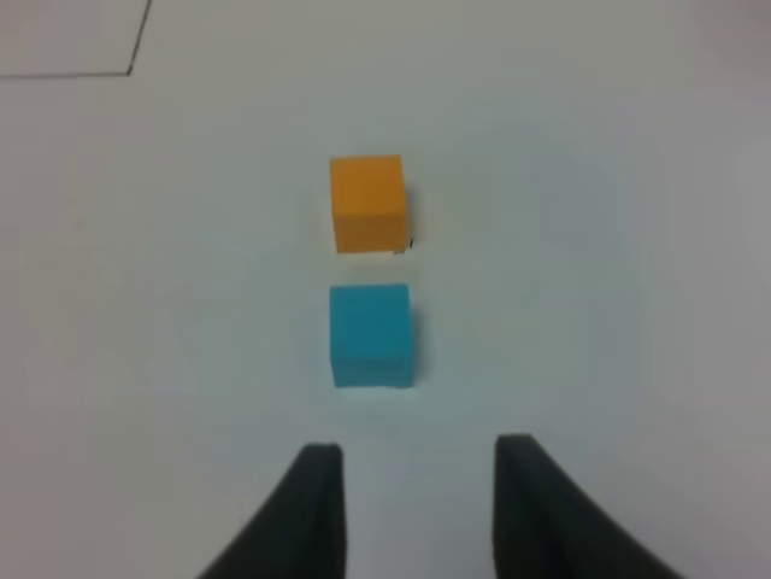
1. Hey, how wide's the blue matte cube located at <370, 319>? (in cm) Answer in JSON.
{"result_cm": 4.0}
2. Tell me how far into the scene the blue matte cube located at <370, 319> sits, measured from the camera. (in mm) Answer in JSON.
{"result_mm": 363}
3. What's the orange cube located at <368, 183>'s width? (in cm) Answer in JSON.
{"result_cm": 4.0}
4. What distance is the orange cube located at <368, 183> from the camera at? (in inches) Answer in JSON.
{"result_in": 16.0}
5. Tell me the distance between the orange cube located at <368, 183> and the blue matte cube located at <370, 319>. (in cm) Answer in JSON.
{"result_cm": 8.5}
